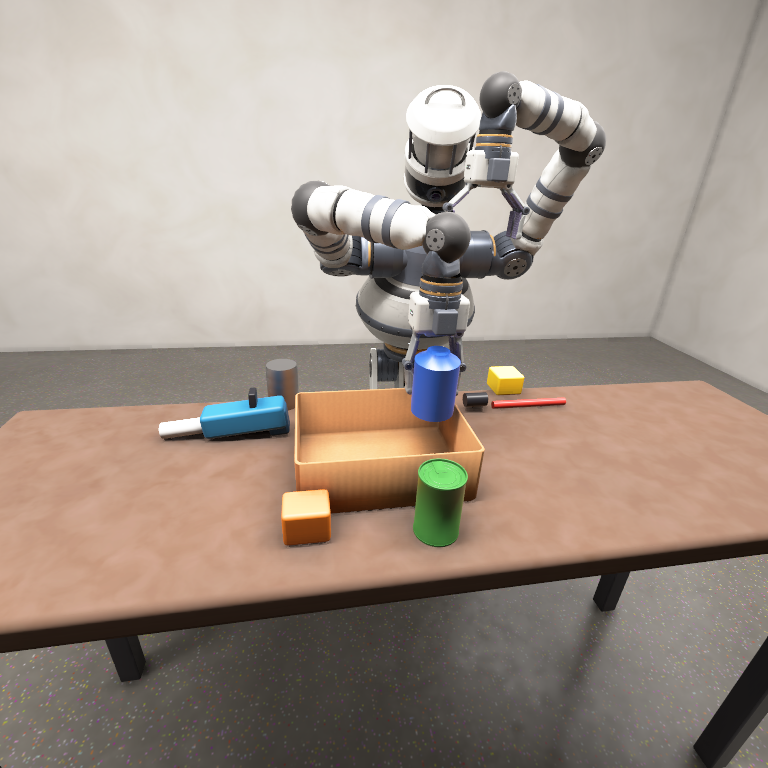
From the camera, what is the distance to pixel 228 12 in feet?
7.857

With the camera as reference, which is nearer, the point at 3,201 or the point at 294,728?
the point at 294,728

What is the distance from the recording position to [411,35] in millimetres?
2583

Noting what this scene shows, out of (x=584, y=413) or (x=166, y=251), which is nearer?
(x=584, y=413)

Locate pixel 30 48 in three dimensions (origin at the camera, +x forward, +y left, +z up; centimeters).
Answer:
(232.1, 189.1, 179.5)

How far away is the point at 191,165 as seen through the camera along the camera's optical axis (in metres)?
2.682

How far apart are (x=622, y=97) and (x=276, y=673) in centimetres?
376.2

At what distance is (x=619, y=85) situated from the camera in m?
2.900

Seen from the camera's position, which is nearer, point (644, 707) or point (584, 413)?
point (584, 413)

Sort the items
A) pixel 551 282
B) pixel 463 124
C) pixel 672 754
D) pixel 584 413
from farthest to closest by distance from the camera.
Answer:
pixel 551 282, pixel 672 754, pixel 584 413, pixel 463 124

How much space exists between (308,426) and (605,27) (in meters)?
3.416

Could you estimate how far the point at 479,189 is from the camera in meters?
3.042

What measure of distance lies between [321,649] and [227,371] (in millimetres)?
2005

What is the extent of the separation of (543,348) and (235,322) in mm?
2384

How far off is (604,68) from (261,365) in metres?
2.994

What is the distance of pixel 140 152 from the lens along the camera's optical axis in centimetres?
260.8

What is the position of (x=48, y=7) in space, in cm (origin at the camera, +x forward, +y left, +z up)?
(226.3, 175.1, 196.4)

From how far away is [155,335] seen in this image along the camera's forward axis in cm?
310.2

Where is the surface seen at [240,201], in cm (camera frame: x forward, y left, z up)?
(281.7, 93.2, 118.5)

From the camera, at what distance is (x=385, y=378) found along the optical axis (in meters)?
1.317

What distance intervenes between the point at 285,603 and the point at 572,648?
114.4cm

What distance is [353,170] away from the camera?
2851mm

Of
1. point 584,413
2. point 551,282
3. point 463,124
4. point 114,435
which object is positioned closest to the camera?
point 114,435
